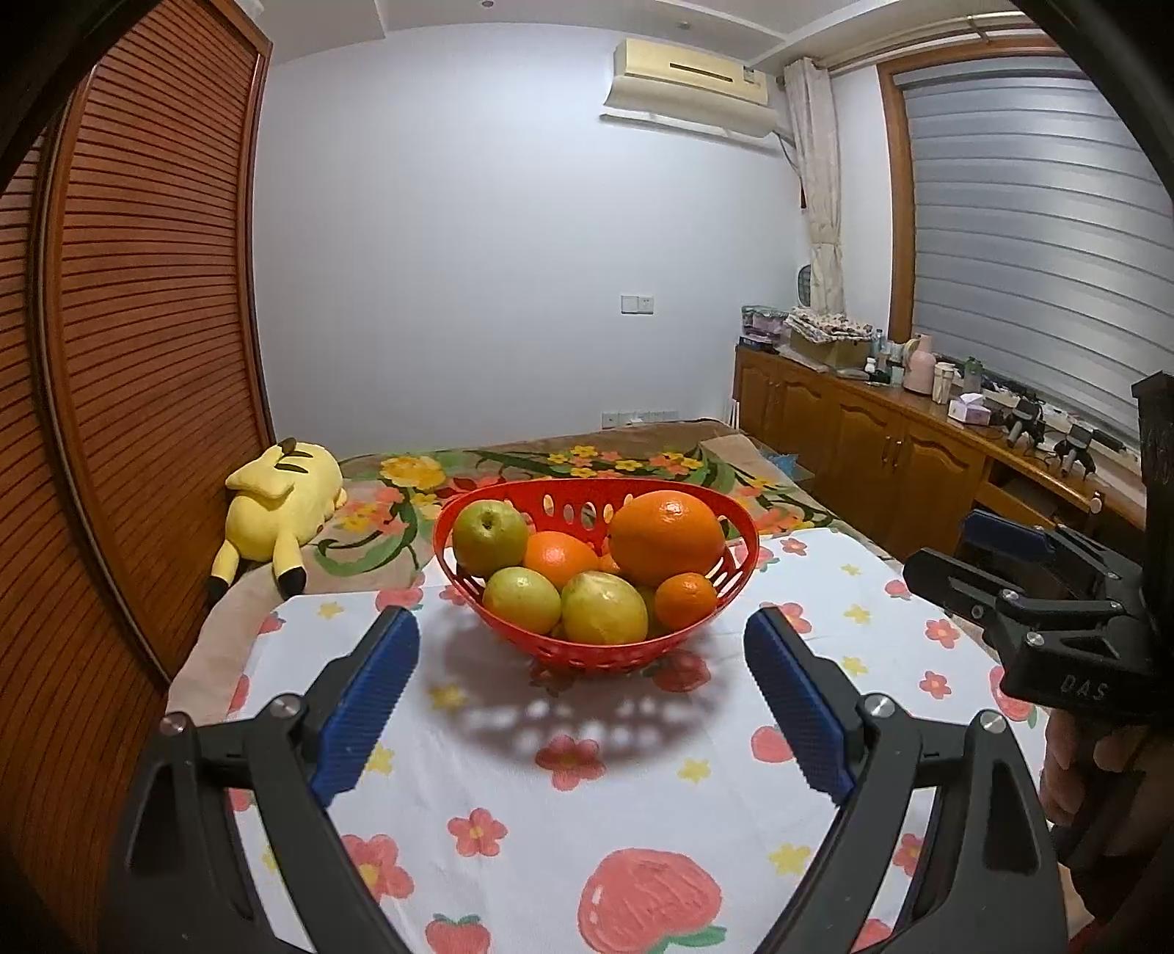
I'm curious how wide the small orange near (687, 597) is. 0.045 metres
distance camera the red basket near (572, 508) 0.447 metres
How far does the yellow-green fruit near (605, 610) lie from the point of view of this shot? 0.290 metres
